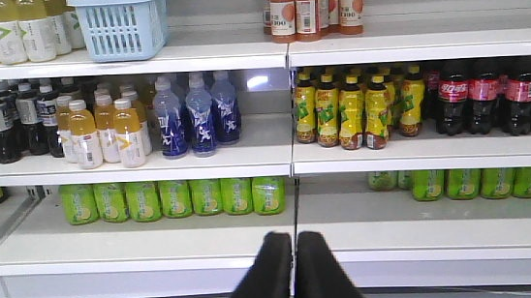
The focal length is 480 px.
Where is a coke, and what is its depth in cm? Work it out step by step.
Location: (452, 79)
Edge pixels: (438, 96), (465, 98)
Apparent size = sqrt((465 - 438)**2 + (98 - 96)**2) = 27 px
Actual size ~ 7.3 cm
Depth = focal length * actual size / apparent size = 480 * 7.3 / 27 = 129.8 cm
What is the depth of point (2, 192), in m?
1.694
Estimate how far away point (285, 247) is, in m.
0.106
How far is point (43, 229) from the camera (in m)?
1.518
